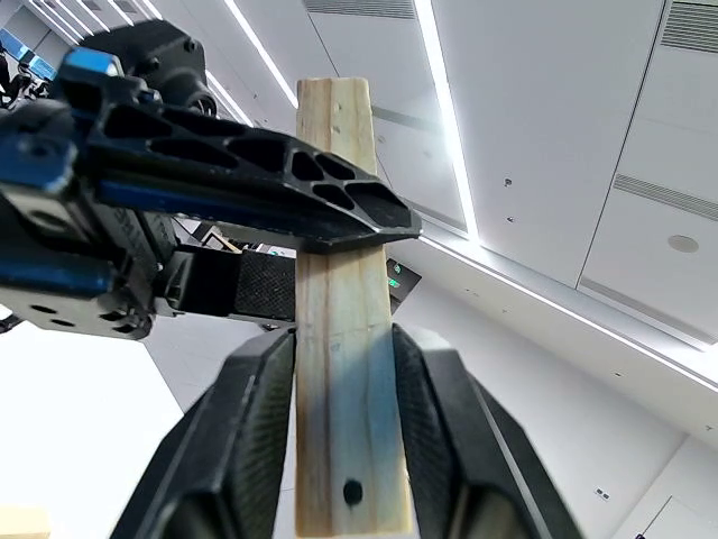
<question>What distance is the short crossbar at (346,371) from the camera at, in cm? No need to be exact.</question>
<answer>about 10 centimeters</answer>
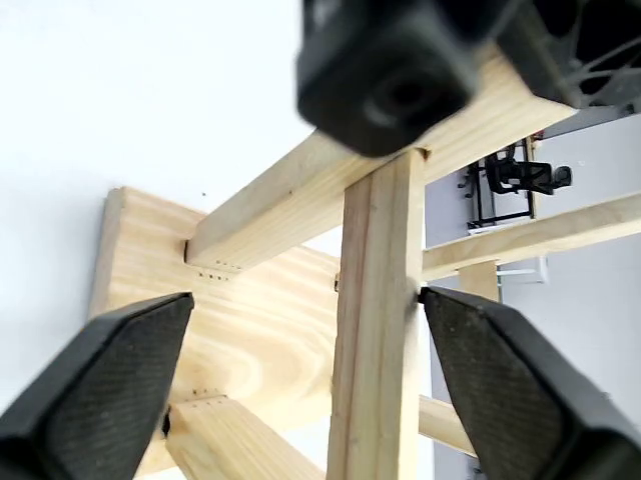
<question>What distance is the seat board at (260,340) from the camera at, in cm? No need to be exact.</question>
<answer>about 21 centimeters</answer>
